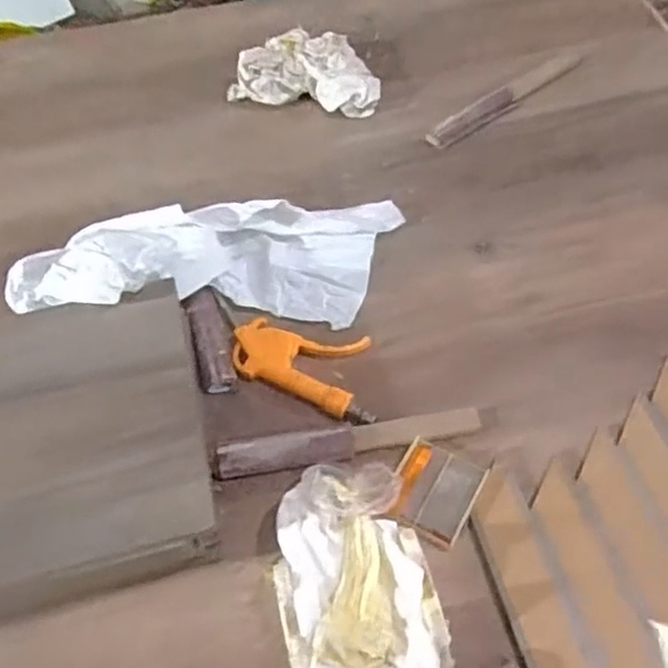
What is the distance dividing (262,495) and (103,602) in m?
0.15

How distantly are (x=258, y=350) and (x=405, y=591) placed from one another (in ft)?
0.83

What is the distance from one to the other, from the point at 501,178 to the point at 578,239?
10.8 centimetres

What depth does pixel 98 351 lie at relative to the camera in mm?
578

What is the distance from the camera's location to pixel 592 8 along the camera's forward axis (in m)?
0.92

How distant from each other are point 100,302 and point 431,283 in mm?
320

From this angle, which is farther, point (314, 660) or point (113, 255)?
point (113, 255)

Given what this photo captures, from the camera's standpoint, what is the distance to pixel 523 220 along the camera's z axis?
0.73 meters

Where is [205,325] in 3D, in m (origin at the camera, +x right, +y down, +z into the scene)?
(-0.124, -0.008, 0.660)

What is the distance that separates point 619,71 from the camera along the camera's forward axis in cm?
80.7

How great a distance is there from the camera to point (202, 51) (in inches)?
34.09

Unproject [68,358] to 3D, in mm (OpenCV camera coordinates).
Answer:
(-227, 21, 585)

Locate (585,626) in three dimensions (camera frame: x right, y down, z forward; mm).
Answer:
(178, 207, 483)

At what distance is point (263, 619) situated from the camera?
0.52 metres

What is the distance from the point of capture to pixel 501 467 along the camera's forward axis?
56.3cm

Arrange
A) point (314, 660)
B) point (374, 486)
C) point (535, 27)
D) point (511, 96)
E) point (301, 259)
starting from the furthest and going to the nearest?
point (535, 27) → point (511, 96) → point (301, 259) → point (374, 486) → point (314, 660)

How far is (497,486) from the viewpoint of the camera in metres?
0.55

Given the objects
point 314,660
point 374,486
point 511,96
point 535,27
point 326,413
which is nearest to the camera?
point 314,660

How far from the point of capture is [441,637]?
472 mm

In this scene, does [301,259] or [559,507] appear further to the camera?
[301,259]

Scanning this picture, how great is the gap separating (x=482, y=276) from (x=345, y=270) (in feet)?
0.46

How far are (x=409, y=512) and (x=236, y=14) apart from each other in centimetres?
64.9

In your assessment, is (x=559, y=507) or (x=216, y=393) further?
(x=216, y=393)
